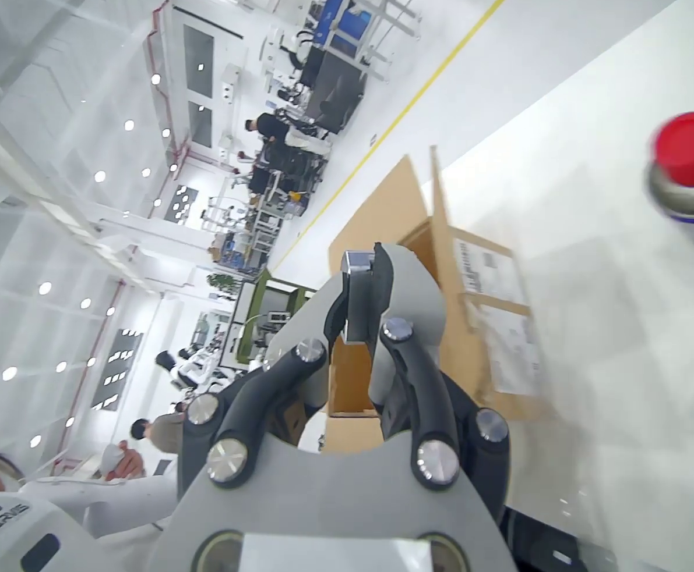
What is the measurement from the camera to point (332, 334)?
10.1cm

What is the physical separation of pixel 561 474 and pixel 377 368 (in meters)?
0.360

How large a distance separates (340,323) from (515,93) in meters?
1.837

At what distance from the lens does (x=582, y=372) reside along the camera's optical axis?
0.306 m

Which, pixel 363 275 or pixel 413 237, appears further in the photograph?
pixel 413 237

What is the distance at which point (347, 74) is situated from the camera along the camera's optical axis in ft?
11.461

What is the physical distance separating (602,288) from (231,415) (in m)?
0.399

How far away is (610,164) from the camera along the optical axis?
31.5cm

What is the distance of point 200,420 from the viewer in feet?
0.230

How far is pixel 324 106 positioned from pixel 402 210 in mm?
4282

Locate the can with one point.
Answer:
(687, 170)

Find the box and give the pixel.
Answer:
[475, 321]

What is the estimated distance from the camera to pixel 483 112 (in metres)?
1.519

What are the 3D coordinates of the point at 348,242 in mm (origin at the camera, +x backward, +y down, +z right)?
(-554, -88, -2)

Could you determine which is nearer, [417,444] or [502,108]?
[417,444]

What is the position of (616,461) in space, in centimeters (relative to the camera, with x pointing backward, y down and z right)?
(-25.8, 17.5, 26.6)

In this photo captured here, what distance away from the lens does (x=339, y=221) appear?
3.138 metres

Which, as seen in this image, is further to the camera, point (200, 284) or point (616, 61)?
point (200, 284)

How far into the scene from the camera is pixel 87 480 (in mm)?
474
